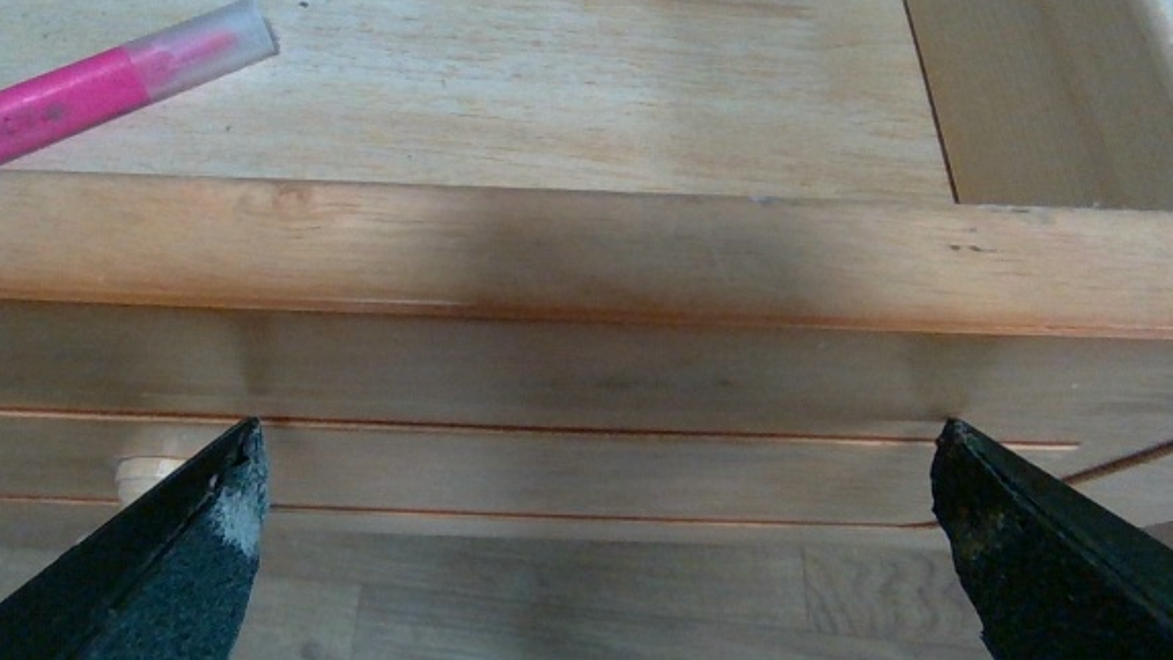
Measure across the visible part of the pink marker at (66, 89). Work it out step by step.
True span ≈ 1.8 cm
Edges: (58, 67), (82, 131)
Span in pixels = √((82 - 58)² + (131 - 67)²) = 68 px
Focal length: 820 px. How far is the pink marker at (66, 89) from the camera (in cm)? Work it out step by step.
Depth = focal length × true span / span in pixels = 820 × 1.8 / 68 = 21.7 cm
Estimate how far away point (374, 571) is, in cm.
43.5
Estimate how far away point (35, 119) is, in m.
0.20
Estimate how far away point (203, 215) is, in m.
0.08
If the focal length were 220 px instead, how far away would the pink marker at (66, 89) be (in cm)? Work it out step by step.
Depth = focal length × true span / span in pixels = 220 × 1.8 / 68 = 5.8 cm
